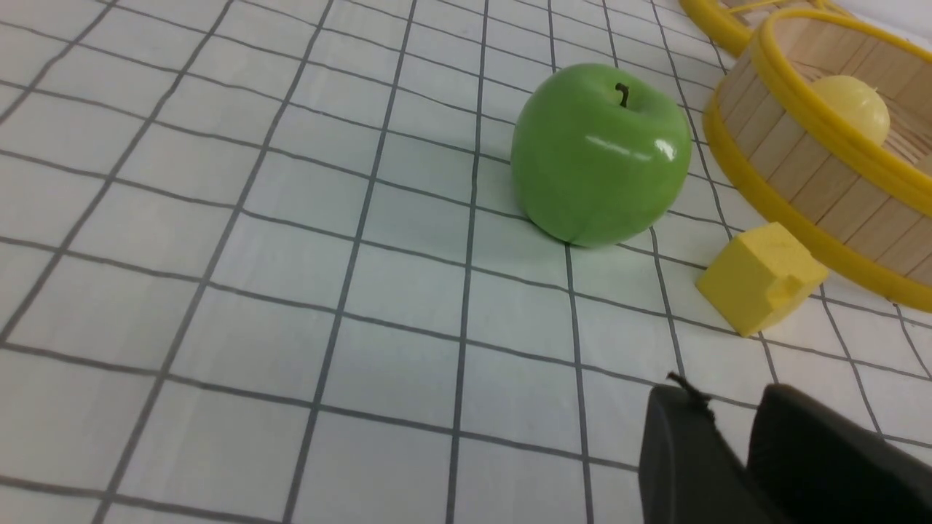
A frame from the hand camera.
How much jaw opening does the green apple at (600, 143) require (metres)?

0.076 m

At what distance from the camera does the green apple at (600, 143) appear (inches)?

10.4 in

